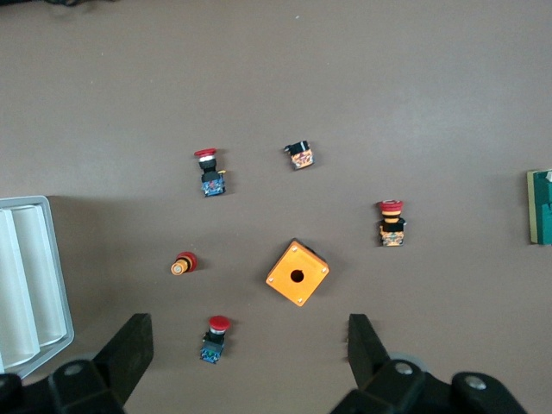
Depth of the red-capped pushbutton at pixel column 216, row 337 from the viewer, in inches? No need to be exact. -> Roughly 24 in.
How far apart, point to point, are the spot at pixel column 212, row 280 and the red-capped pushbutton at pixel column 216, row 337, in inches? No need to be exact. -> roughly 4 in
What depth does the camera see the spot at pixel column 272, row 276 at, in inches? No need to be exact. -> 21 in.
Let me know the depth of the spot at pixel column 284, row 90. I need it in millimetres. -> About 563 mm from the camera.
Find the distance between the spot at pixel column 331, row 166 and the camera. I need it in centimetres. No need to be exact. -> 57 cm or so.
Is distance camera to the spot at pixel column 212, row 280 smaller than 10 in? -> No.
